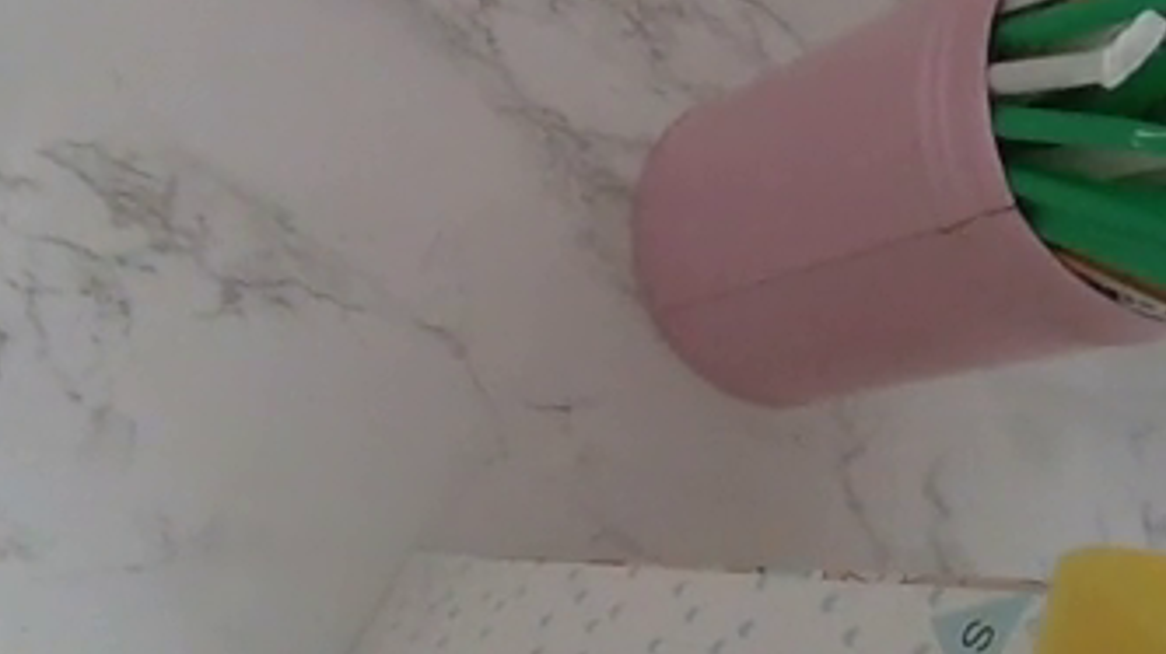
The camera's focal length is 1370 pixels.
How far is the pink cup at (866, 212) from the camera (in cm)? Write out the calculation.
Actual size ~ 9.3 cm
Opposite edges: (804, 56), (931, 374)
Size in the image = sqrt((931 - 804)**2 + (374 - 56)**2) = 342 px
Distance from the camera = focal length * actual size / size in the image = 1370 * 9.3 / 342 = 37.3 cm
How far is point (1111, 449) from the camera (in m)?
0.502
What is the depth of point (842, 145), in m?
0.347
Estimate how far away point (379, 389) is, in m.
0.392
